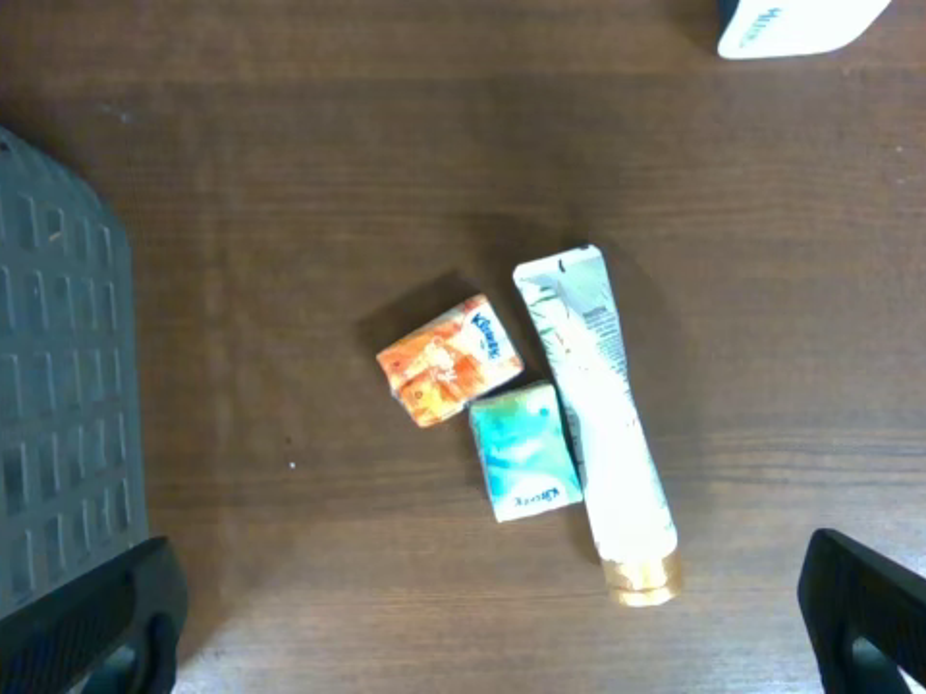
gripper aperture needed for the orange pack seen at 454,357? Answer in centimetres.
~5.3 centimetres
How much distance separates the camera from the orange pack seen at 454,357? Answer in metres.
~0.373 metres
